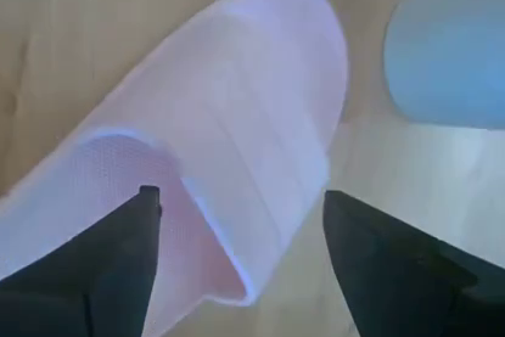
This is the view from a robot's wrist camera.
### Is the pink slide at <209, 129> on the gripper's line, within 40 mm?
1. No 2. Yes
2

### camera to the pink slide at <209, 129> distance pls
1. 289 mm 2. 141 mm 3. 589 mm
2

